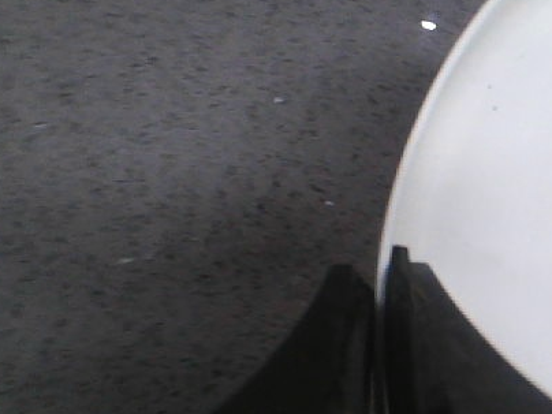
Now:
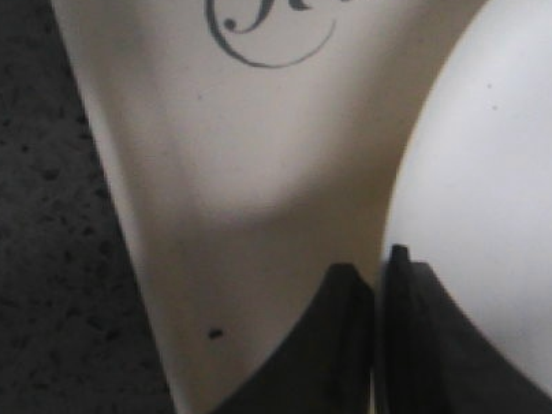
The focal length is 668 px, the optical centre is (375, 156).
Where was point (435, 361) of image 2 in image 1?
on the gripper
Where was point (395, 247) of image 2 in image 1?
on the gripper
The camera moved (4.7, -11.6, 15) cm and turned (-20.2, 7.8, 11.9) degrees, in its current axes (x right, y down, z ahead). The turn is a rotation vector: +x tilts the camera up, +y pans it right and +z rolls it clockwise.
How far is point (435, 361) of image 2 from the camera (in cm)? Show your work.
Match in image 1: it moves with the camera, so can't triangulate
Depth ≈ 8.5 cm
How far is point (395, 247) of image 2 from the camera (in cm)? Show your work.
Match in image 1: it moves with the camera, so can't triangulate
Depth ≈ 13.5 cm
